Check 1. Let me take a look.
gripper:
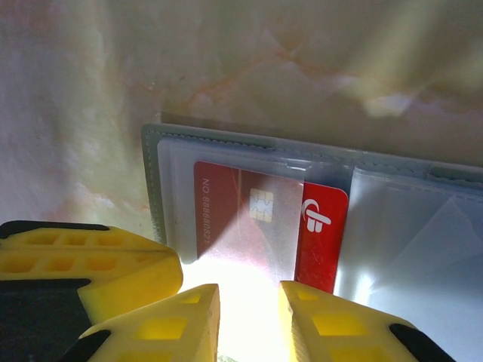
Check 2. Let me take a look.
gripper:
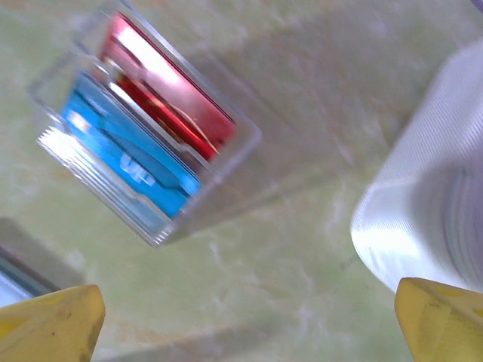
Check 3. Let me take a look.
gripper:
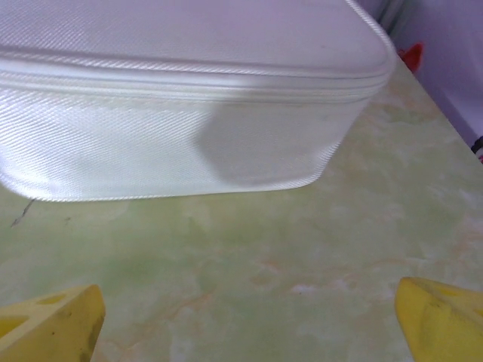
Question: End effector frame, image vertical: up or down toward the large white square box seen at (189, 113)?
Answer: Up.

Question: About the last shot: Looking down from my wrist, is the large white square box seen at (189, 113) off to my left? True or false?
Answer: True.

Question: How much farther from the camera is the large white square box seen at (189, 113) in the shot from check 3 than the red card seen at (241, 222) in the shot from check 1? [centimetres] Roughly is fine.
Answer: 3 centimetres.

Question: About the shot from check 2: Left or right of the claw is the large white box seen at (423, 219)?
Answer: Right.

